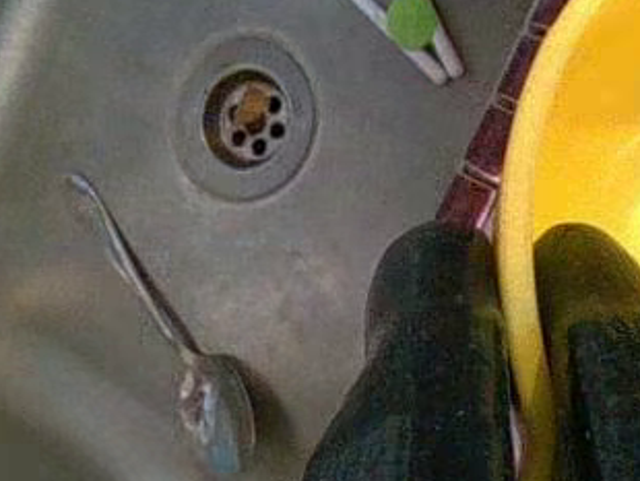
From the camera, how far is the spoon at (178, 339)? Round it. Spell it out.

Forty-four centimetres

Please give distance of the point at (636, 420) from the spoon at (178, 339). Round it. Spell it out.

Forty centimetres

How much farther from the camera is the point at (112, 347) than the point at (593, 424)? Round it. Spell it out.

Forty centimetres

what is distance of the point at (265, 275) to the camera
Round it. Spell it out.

Forty-three centimetres

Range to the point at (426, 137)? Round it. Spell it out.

Thirty-eight centimetres

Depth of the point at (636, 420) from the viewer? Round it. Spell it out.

Six centimetres

